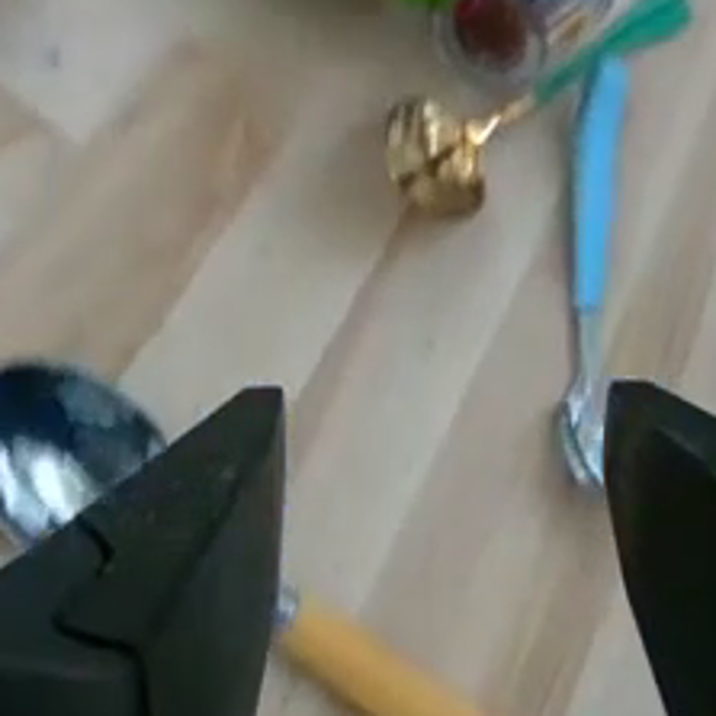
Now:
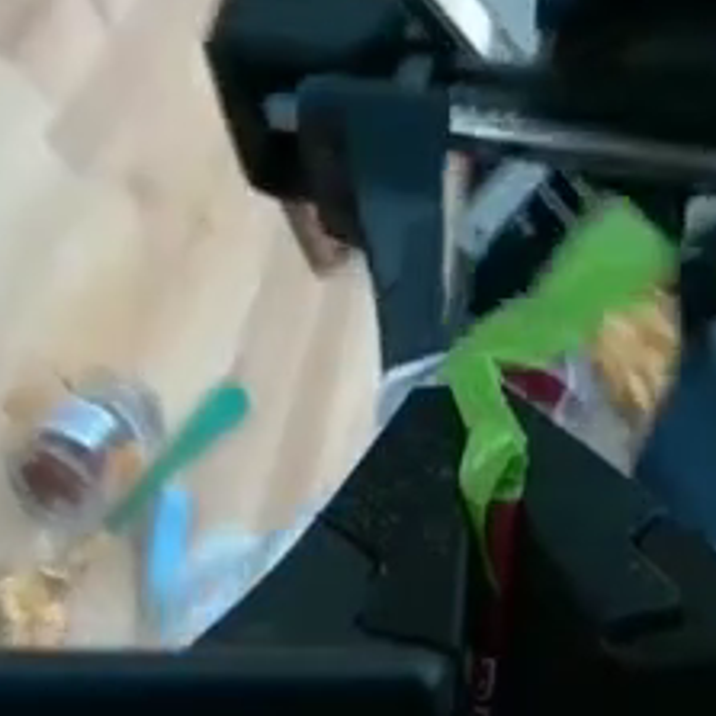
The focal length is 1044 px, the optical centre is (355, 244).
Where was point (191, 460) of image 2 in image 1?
[628, 50]
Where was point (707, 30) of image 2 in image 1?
out of view
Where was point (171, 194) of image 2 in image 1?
out of view
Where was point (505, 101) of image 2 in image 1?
moved
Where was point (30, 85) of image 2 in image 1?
out of view
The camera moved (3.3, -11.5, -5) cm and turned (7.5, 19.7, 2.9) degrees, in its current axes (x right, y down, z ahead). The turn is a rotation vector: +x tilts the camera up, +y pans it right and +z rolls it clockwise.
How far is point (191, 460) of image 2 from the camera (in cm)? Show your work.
In image 1: (628, 50)
Lens distortion: small
With the camera's turn undone = (628, 50) rotated by (-7.5, -19.7, -2.9) degrees = (255, 189)
Shift in y = 189 − 460 = -271 px
Pixels from centre = 189 − 244 = -55 px
Depth = (focal length × move down − pixels from centre × move ahead) ÷ shift = (1044 × (-11.5) − (-55) × (-5)) ÷ (-271) = (-12006 − 275) ÷ (-271) = -12281 ÷ (-271) = 45.3 cm
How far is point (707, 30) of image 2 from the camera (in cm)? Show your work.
In image 1: out of view, so can't triangulate
Depth by eye ≈ 20.5 cm
